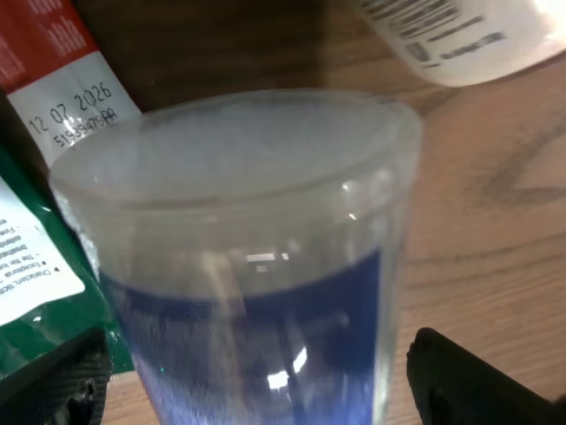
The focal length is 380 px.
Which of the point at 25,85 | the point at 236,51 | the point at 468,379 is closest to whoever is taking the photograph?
the point at 468,379

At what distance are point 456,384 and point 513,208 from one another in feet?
0.386

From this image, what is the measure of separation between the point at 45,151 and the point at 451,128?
0.451 ft

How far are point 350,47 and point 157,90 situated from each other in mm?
63

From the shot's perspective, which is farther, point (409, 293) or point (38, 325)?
point (409, 293)

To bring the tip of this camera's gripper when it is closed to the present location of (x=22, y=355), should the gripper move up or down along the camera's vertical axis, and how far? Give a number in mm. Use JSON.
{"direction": "down", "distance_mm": 21}

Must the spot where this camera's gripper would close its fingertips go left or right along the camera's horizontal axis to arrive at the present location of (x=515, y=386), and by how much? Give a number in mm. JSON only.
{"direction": "right", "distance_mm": 47}

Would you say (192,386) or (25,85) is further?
(25,85)

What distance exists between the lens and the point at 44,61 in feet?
0.321

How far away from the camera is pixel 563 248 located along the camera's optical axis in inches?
7.25

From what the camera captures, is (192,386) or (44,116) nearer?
(192,386)

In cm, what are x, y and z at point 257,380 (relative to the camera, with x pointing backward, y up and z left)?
(-7.5, -3.3, 0.5)

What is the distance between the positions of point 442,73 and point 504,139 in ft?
0.265

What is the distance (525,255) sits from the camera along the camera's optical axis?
7.14 inches

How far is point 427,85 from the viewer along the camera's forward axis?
13.6 cm

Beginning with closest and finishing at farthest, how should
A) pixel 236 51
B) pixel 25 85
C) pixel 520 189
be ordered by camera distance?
pixel 25 85
pixel 236 51
pixel 520 189

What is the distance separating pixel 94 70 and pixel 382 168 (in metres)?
0.099

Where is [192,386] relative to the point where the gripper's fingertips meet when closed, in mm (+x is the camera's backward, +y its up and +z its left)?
(18, -2, 11)

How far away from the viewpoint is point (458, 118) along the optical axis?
144 mm

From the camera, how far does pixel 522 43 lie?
74 mm

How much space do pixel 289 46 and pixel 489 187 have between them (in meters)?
0.100

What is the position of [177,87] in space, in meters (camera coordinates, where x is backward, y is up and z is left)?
(-0.118, 0.039, 0.033)

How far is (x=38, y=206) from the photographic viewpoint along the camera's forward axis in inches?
4.55

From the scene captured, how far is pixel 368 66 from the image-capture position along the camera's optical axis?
12.9cm

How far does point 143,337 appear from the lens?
0.250 feet

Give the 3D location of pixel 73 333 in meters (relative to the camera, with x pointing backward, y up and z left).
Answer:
(-0.139, -0.046, 0.079)

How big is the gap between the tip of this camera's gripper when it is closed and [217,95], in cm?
7.8
